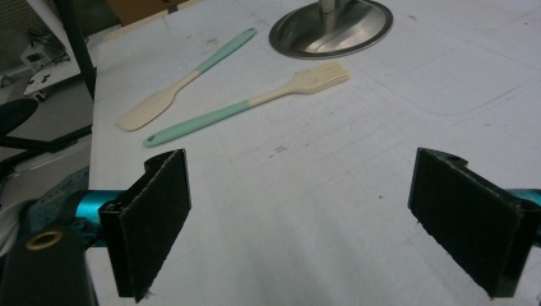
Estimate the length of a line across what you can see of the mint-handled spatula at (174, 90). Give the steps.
True size ≈ 20.8 cm
Edge pixels: (122, 128), (256, 31)
Size in the image = √((256 − 122)² + (128 − 31)²) = 165 px
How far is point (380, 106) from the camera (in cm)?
23.1
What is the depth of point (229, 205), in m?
0.198
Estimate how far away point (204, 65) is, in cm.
33.8
